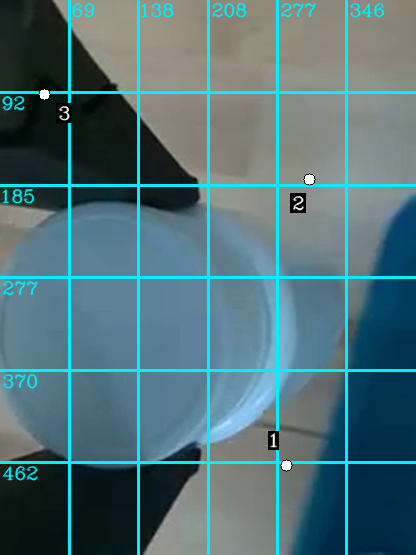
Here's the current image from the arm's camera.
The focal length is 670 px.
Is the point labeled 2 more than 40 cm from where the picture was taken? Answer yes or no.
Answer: no
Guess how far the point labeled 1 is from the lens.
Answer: Its depth is about 24.5 cm.
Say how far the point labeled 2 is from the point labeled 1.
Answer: Best guess: 10.4 cm.
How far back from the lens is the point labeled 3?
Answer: 6.2 cm or so.
